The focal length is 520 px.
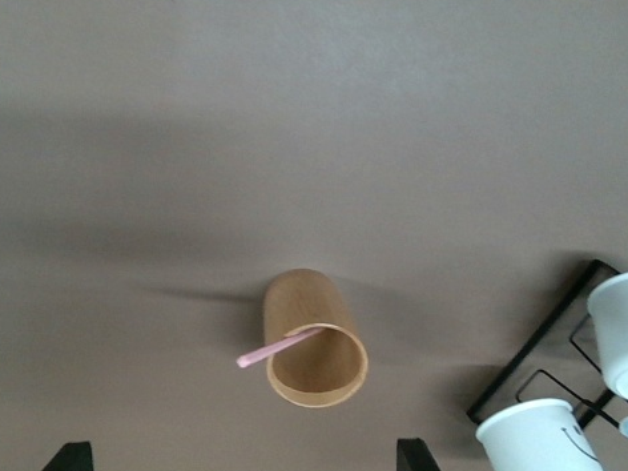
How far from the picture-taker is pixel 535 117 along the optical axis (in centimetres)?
50.9

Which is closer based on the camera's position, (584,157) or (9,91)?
(9,91)

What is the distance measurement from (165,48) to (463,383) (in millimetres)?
468

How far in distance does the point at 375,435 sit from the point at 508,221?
11.14 inches

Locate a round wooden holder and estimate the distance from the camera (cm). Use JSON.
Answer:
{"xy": [313, 357], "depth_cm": 49.0}

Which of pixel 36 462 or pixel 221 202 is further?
pixel 36 462

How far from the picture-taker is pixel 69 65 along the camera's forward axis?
0.442 meters

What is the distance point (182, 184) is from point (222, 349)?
0.180 m

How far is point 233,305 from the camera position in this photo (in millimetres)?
526

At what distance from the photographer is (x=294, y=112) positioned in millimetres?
479

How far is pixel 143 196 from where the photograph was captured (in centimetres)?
48.3

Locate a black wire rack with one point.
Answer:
(534, 354)

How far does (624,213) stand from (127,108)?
0.506 meters

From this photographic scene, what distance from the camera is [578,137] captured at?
52.0 cm

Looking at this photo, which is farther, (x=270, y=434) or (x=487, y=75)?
(x=270, y=434)

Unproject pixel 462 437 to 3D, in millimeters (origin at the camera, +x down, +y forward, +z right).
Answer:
(239, 609, 175)

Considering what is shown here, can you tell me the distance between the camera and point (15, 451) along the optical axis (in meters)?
0.544

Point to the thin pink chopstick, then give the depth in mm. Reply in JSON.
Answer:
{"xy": [278, 346], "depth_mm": 396}

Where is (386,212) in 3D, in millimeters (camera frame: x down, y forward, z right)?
(-23, 518, 71)

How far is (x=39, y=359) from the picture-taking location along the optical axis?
517 mm
